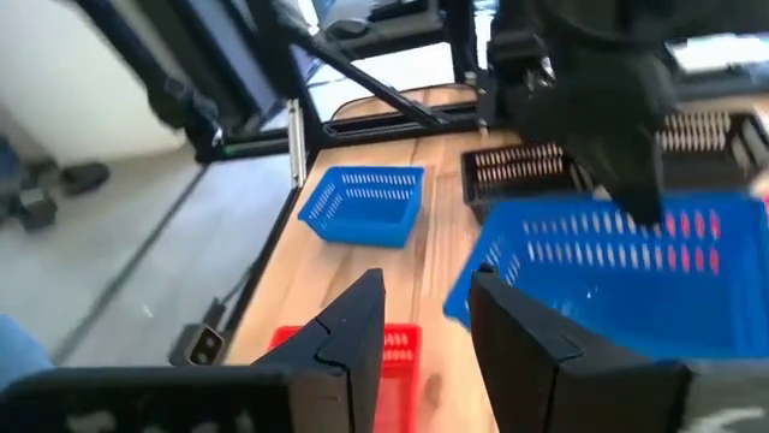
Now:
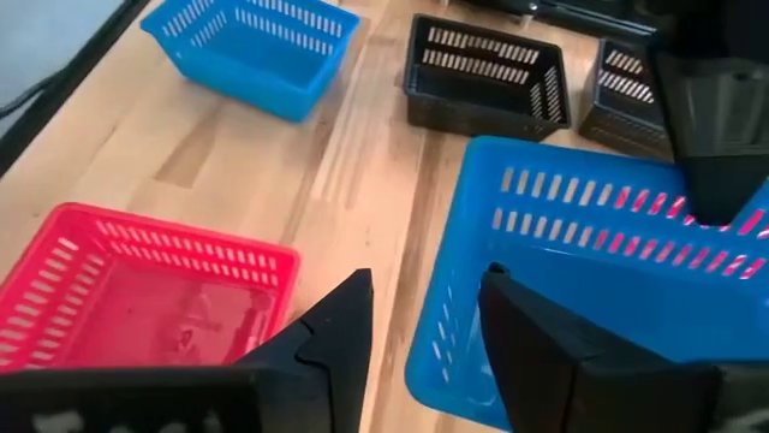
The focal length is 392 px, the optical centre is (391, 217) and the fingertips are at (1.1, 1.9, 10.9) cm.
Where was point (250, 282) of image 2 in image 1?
[393, 360]
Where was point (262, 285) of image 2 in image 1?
[403, 361]
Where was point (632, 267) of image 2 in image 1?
[635, 273]
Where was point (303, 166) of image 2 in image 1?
[412, 275]
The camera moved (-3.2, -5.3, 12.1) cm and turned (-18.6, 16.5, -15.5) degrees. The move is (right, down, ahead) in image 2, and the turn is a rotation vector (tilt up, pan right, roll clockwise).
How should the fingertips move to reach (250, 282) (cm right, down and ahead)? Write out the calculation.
Match in image 1: (393, 360)
Lens distortion: small
With the camera's turn undone = (393, 360) rotated by (18.6, -16.5, 15.5) degrees = (259, 211)
Shift in y = 211 − 282 = -71 px
Pixels from centre = 211 − 217 = -6 px
Depth = (focal length × move down − pixels from centre × move ahead) / shift = (392 × (-5.3) − (-6) × 12.1) / (-71) = (-2077.6 − (-72.6)) / (-71) = -2005 / (-71) = 28.2 cm
Right of the camera = (x − centre x) × depth / focal length = (250 − 391) × 28.2 / 392 = -10.1 cm
Down from the camera = (y − centre y) × depth / focal length = (282 − 217) × 28.2 / 392 = 4.7 cm
Offset = (right, down, depth) − fingertips = (-10.1, 4.7, 28.2) − (1.1, 1.9, 10.9) = (-11.2, 2.8, 17.3) cm
Between the fingers? no
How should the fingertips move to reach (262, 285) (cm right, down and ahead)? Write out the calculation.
Match in image 1: (403, 361)
Lens distortion: small
With the camera's turn undone = (403, 361) rotated by (18.6, -16.5, 15.5) degrees = (269, 214)
Shift in y = 214 − 285 = -71 px
Pixels from centre = 214 − 217 = -3 px
Depth = (focal length × move down − pixels from centre × move ahead) / shift = (392 × (-5.3) − (-3) × 12.1) / (-71) = (-2077.6 − (-36.3)) / (-71) = -2041.3 / (-71) = 28.8 cm
Right of the camera = (x − centre x) × depth / focal length = (262 − 391) × 28.8 / 392 = -9.5 cm
Down from the camera = (y − centre y) × depth / focal length = (285 − 217) × 28.8 / 392 = 5.0 cm
Offset = (right, down, depth) − fingertips = (-9.5, 5.0, 28.8) − (1.1, 1.9, 10.9) = (-10.6, 3.1, 17.9) cm
Between the fingers? no
